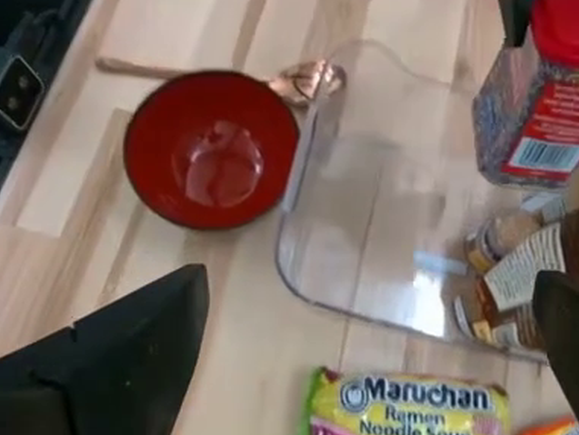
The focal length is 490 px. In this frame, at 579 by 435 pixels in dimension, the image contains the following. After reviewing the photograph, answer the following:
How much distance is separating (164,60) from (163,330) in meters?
0.377

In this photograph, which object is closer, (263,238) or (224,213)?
(224,213)

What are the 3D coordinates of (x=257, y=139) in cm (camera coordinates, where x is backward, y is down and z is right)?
(-36.2, -5.7, -2.3)

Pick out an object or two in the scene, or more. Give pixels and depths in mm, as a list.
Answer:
- Maruchan ramen packet (408, 419): 309 mm

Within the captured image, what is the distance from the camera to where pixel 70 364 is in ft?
0.215

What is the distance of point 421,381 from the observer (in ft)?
1.049

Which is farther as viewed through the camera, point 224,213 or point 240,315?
point 240,315

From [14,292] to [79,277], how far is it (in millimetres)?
44

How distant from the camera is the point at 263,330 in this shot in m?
0.361

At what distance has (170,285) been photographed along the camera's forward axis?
0.311ft

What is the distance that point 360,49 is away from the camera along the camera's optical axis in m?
0.431

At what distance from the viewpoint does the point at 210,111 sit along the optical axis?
0.357 metres

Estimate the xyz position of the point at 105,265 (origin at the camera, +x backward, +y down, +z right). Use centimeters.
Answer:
(-37.0, 3.4, -13.3)

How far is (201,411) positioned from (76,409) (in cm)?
30.3

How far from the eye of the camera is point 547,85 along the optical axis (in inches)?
7.36

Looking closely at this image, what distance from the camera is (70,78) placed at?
1.352 feet

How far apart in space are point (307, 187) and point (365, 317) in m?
0.110

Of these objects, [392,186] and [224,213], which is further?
[392,186]
